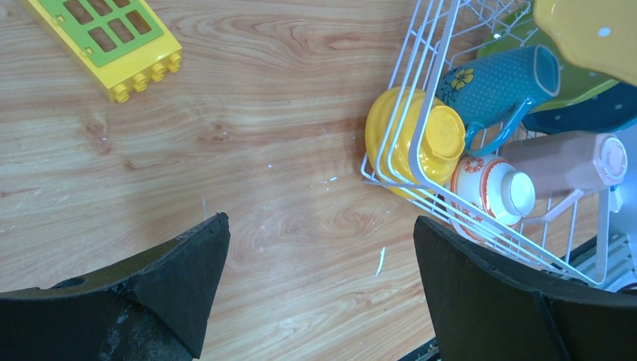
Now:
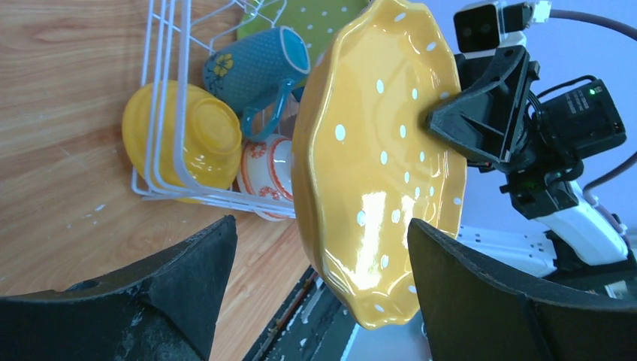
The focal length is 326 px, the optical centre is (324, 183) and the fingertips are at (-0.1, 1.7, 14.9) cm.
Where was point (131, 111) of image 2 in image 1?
[376, 108]
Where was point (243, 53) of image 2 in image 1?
[486, 69]
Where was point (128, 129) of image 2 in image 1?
[370, 122]
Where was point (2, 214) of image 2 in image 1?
[278, 165]
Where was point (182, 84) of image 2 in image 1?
[431, 91]
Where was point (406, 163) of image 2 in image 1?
out of view
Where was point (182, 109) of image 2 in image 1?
[426, 112]
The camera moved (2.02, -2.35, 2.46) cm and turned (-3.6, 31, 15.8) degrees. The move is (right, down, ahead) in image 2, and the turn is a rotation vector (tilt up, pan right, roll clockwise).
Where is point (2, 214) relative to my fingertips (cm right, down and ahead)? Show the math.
In image 1: (278, 165)
Lens distortion: too large to triangulate
Depth by eye ≈ 22.2 cm
Right of the camera ≈ -22.2 cm
Down from the camera ≈ 2.1 cm
Offset = (right, down, depth) - fingertips = (-22.2, 2.1, 22.2) - (-0.1, 1.7, 14.9) = (-22.1, 0.4, 7.3) cm
Would the fingertips close on that exact spot? no
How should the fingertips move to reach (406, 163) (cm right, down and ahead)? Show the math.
In image 1: out of view, so can't triangulate
Depth by eye ≈ 22.1 cm
Right of the camera = (x - centre x) · depth / focal length = (406 - 324) · 22.1 / 326 = 5.6 cm
Down from the camera = (y - centre y) · depth / focal length = (163 - 183) · 22.1 / 326 = -1.4 cm
Offset = (right, down, depth) - fingertips = (5.6, -1.4, 22.1) - (-0.1, 1.7, 14.9) = (5.7, -3.1, 7.2) cm
Would the fingertips close on that exact spot? no
